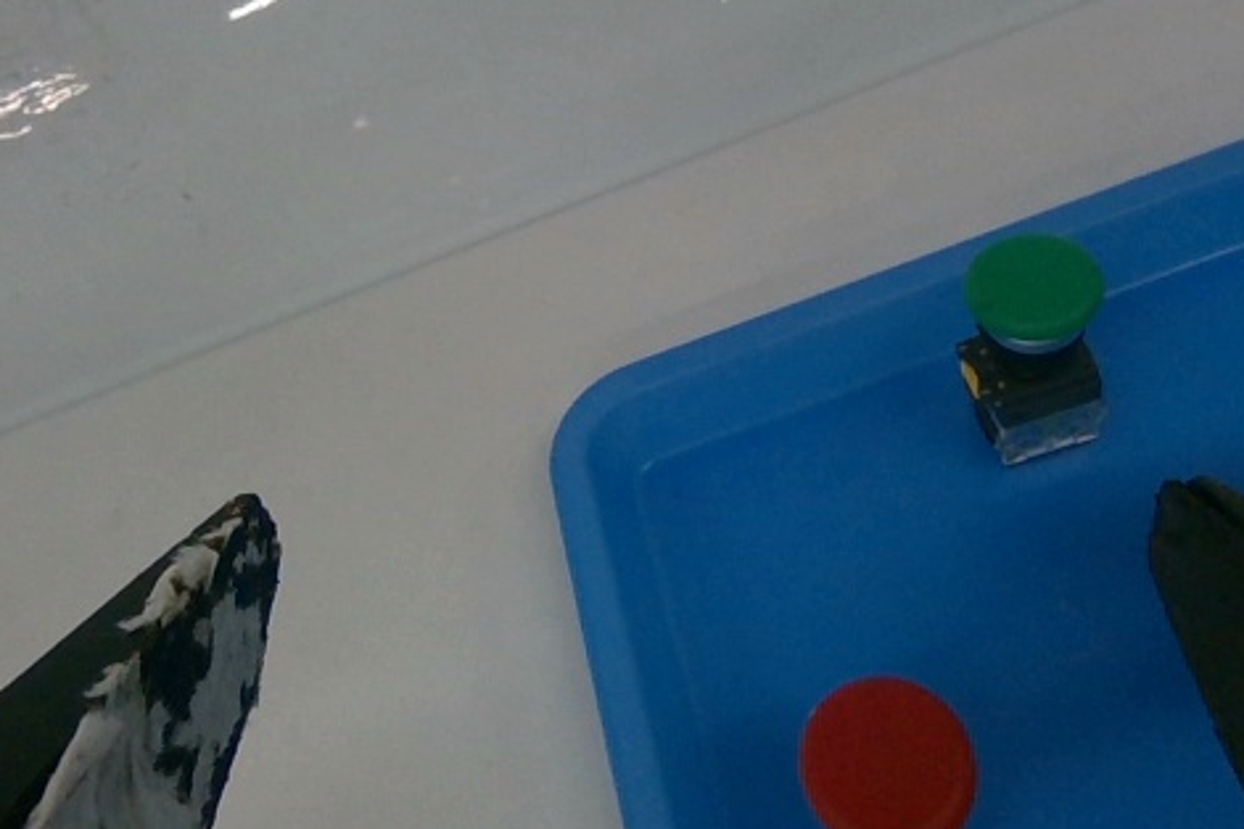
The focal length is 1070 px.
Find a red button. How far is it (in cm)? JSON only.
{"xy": [888, 769], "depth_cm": 22.6}
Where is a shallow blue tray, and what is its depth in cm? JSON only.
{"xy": [796, 518], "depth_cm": 35.3}
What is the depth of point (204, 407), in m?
0.476
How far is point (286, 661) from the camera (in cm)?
37.5
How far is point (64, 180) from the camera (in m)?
0.480
